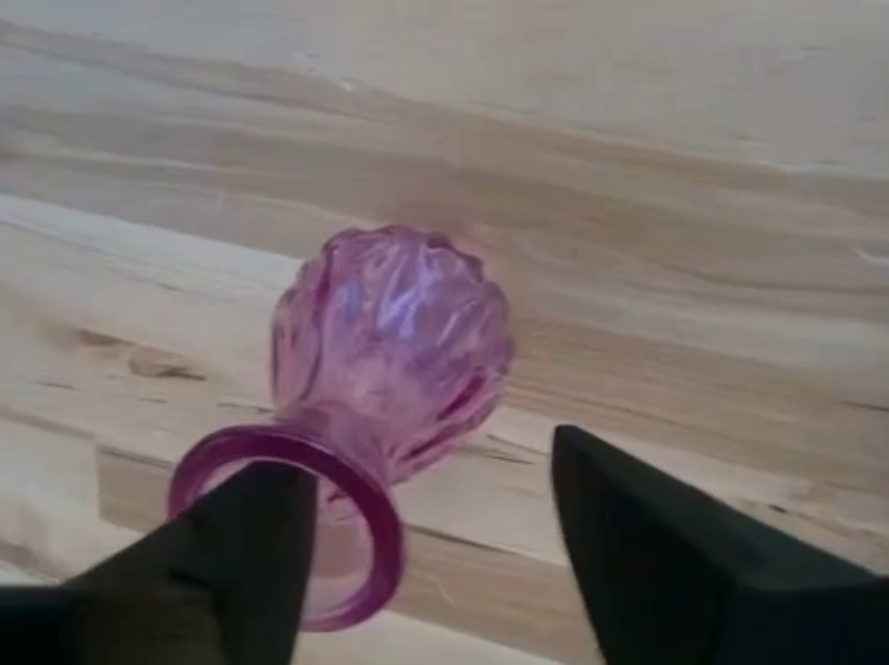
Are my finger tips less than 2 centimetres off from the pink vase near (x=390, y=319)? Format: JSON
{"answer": false}
